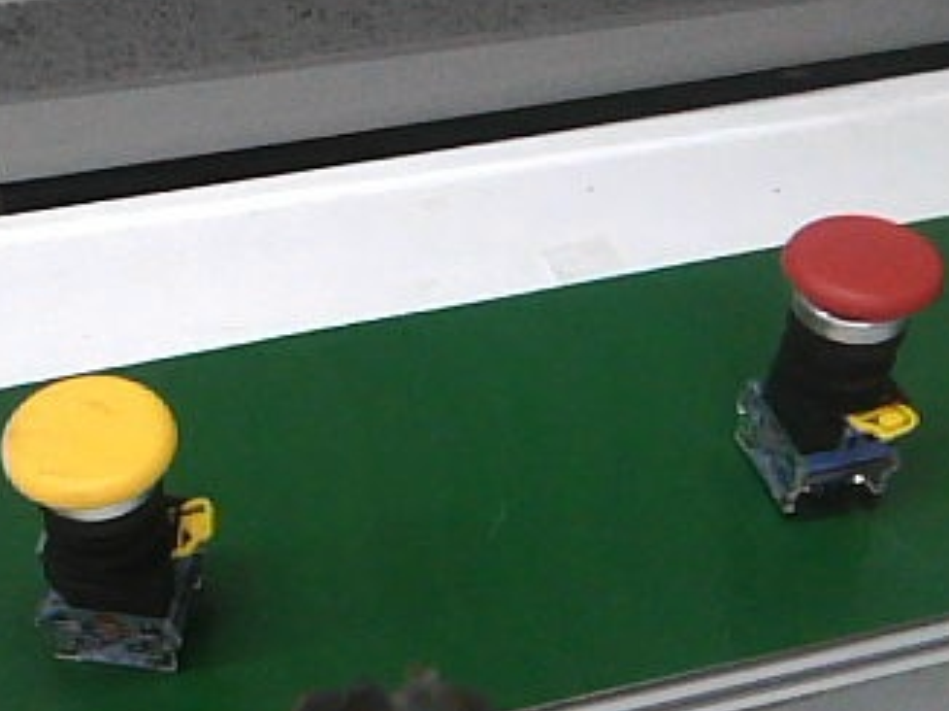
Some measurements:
the yellow button at (88, 441) width across	38 mm.
required jaw opening for the red button at (860, 266)	37 mm.
the yellow button at (88, 441) depth from viewpoint	317 mm.
the red button at (860, 266) distance from viewpoint	353 mm.
